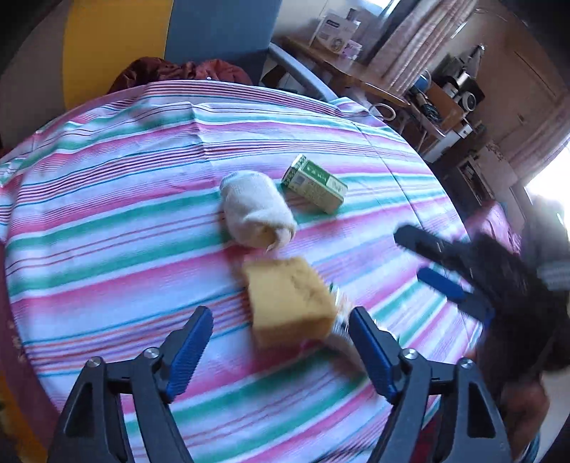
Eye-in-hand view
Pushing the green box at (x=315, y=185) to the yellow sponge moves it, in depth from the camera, closer
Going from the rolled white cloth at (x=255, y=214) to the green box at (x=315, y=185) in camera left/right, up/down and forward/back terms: 2.3 in right, 1.7 in up and 2.4 in forward.
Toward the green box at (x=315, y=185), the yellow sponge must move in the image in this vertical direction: up.
